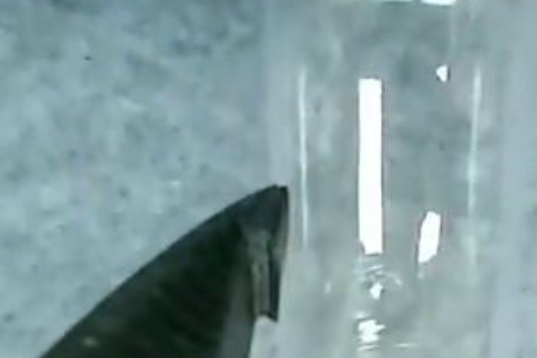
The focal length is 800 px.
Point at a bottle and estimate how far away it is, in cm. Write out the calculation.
Location: (396, 9)
Edge pixels: (271, 137), (518, 137)
Span in pixels = 518 - 271 = 247 px
True span ~ 4.6 cm
Distance = focal length * true span / span in pixels = 800 * 4.6 / 247 = 14.9 cm
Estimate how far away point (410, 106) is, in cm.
14.9
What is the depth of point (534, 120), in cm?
15.0
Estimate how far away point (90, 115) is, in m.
0.147
